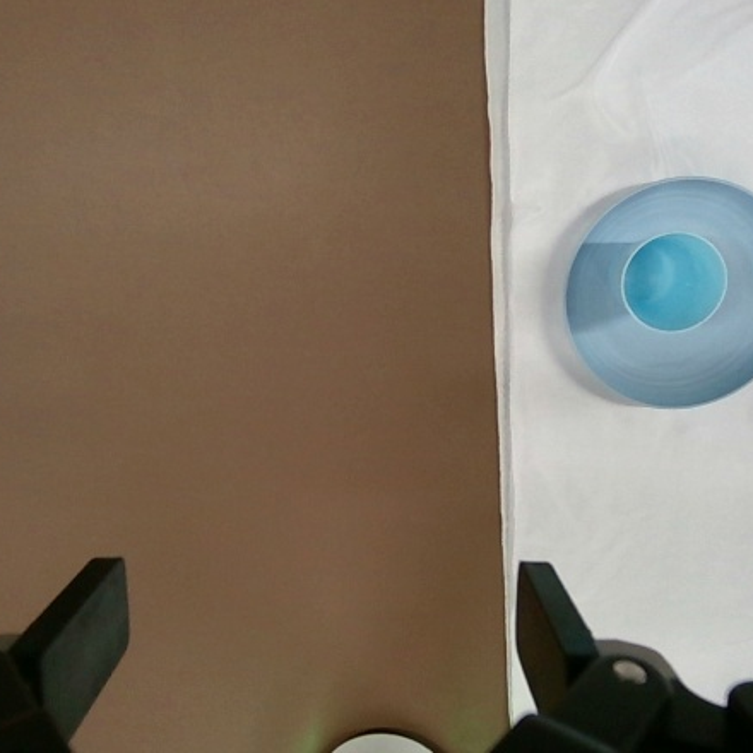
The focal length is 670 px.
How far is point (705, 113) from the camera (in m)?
0.551
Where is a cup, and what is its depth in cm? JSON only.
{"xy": [673, 279], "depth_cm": 57.0}
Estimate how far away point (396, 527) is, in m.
0.639
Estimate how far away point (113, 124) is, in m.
0.582
